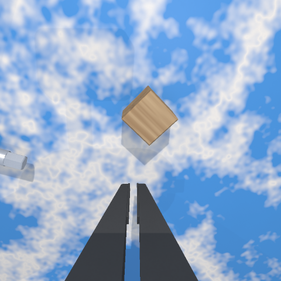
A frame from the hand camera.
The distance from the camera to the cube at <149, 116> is one hundred nineteen millimetres.
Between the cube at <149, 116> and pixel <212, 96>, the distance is forty-six millimetres.
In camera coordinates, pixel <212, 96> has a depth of one hundred thirty-eight millimetres.
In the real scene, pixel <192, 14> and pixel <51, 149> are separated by one hundred fifteen millimetres, point to point.
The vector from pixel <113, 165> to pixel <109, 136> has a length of twenty-one millimetres.
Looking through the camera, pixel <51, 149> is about one hundred forty-six millimetres away.
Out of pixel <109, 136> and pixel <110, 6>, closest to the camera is pixel <110, 6>.
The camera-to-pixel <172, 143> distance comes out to one hundred forty-eight millimetres.
